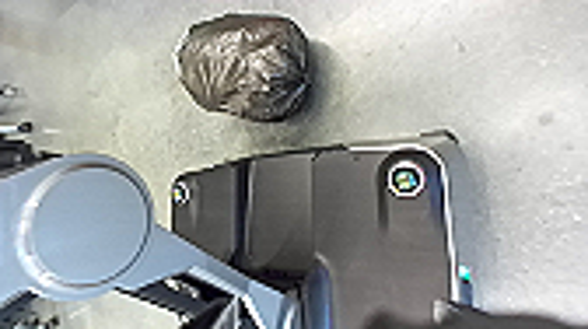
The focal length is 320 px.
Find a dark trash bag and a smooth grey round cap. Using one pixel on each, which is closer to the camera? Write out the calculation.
Dark trash bag: at (243, 54), depth ≈ 72.4 cm
Smooth grey round cap: at (85, 218), depth ≈ 28.4 cm
Compare the depths: 28.4 < 72.4
Answer: smooth grey round cap
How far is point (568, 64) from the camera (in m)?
0.592
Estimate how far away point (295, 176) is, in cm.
65.1
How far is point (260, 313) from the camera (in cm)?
47.8
